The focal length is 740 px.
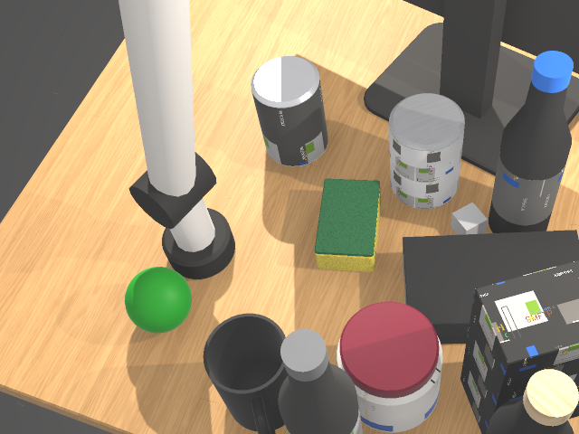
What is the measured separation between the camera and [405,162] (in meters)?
0.743

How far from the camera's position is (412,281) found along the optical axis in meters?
0.707

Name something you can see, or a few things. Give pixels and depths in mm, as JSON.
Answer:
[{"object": "block", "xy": [469, 221], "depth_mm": 759}, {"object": "can", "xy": [425, 149], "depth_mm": 715}]

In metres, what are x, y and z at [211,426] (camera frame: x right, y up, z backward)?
(-0.074, -0.198, -0.703)

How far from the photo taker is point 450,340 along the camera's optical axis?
0.709 metres

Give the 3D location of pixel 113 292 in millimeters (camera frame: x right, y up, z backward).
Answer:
(-189, -81, -798)

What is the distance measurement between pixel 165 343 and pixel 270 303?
11.4 centimetres

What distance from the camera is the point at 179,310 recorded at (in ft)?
2.383

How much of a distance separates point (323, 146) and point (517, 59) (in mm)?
261

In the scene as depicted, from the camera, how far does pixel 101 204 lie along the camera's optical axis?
2.842ft

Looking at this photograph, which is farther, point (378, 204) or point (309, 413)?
point (378, 204)

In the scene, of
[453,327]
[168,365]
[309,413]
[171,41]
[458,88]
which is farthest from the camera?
[458,88]

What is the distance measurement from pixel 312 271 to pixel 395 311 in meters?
0.161

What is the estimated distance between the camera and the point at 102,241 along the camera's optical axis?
837mm

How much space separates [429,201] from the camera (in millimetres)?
787

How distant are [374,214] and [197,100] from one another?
11.97 inches

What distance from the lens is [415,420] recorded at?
657 mm

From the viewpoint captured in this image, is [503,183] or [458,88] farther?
[458,88]
